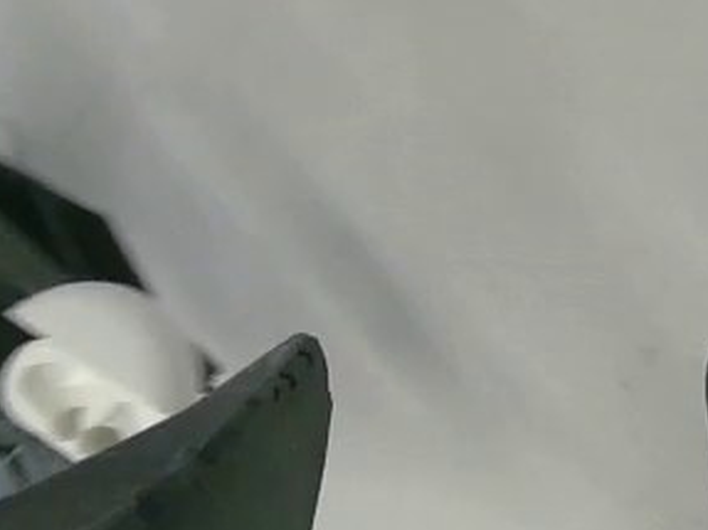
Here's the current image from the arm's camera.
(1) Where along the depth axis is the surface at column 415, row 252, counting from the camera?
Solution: about 16.5in
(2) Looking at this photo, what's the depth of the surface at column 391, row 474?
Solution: about 15.8in
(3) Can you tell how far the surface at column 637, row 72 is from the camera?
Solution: about 14.8in
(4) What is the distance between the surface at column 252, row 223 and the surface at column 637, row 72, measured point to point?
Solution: about 7.9in
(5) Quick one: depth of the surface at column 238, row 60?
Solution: about 20.2in
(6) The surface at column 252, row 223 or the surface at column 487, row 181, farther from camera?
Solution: the surface at column 252, row 223
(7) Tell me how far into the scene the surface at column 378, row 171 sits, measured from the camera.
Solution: about 17.4in
